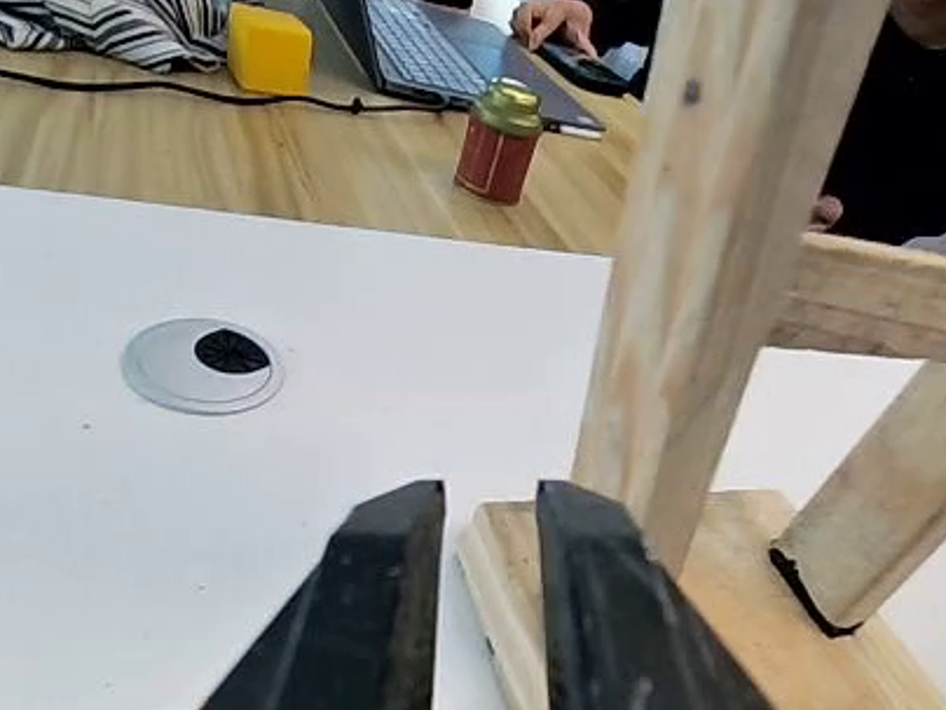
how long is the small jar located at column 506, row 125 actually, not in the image It measures roughly 8.3 cm.
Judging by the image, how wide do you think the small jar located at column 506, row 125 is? The small jar located at column 506, row 125: about 4.8 cm.
